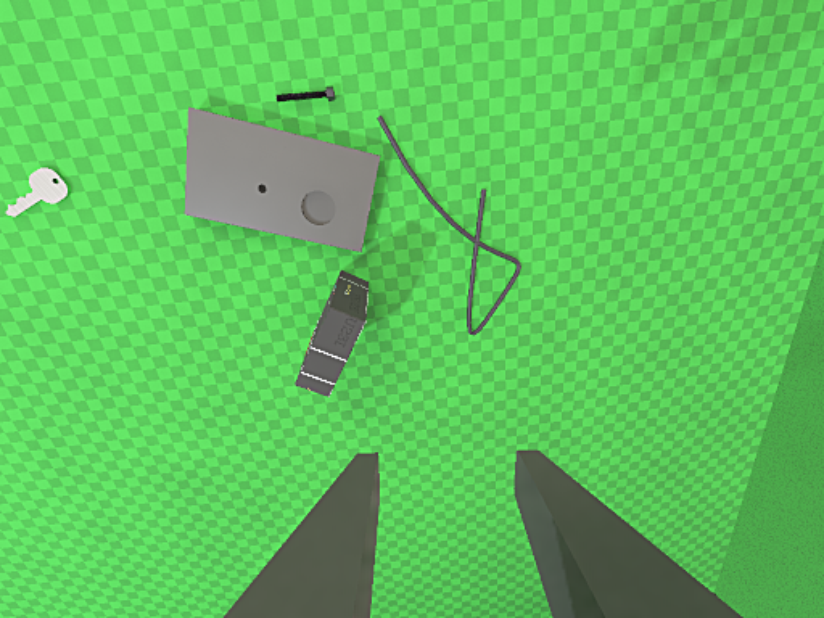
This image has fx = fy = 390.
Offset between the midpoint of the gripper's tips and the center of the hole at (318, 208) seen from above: 73 millimetres
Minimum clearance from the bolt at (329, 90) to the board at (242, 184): 17 millimetres
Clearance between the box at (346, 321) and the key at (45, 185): 195 millimetres
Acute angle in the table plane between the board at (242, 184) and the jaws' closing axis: 14 deg
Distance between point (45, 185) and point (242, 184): 138 millimetres
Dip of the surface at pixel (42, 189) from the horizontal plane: 1 deg
